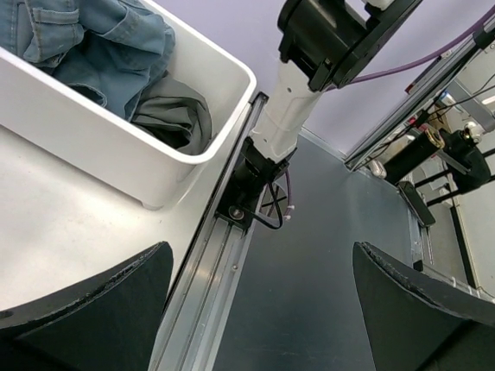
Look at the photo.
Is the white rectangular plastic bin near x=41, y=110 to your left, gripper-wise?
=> yes
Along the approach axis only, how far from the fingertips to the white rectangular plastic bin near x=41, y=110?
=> About 0.272 m.
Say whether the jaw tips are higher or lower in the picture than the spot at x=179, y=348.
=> Higher.
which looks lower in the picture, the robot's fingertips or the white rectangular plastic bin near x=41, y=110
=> The robot's fingertips.
